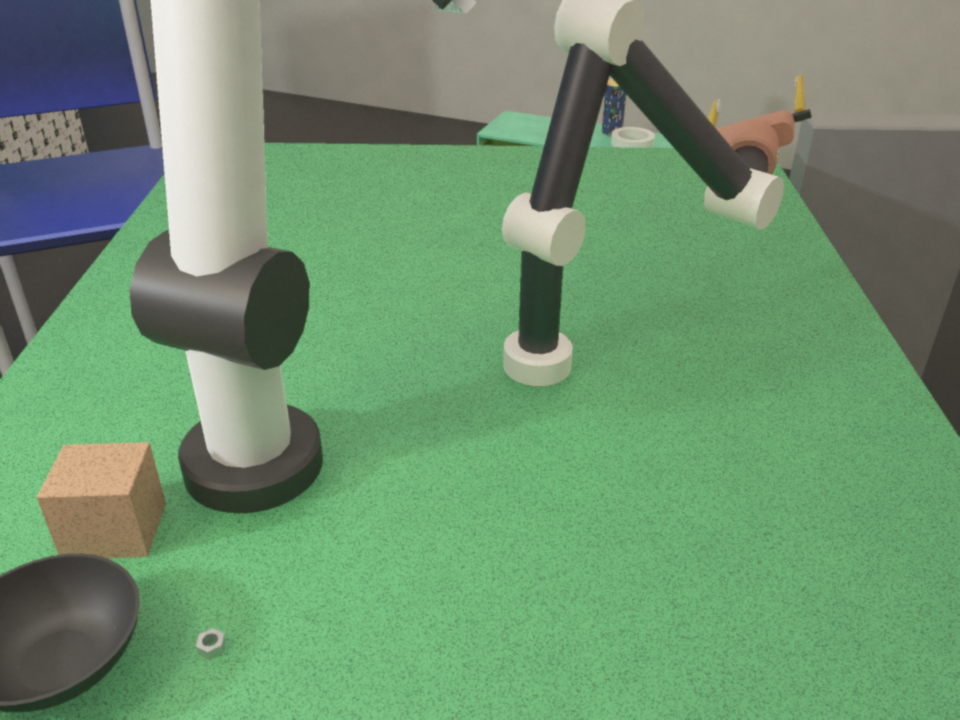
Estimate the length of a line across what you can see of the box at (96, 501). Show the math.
Physical size ~ 10.6 cm
Opposite edges: (39, 503), (164, 499)
Size in the image = sqrt((164 - 39)**2 + (503 - 499)**2) = 125 px
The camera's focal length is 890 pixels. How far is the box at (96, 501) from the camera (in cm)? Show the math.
Depth = focal length * physical size / size in the image = 890 * 10.6 / 125 = 75.5 cm
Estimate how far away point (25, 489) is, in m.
0.836
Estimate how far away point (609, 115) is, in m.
2.207
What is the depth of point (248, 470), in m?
0.807
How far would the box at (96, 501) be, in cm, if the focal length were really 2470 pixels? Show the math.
Depth = focal length * physical size / size in the image = 2470 * 10.6 / 125 = 209.5 cm
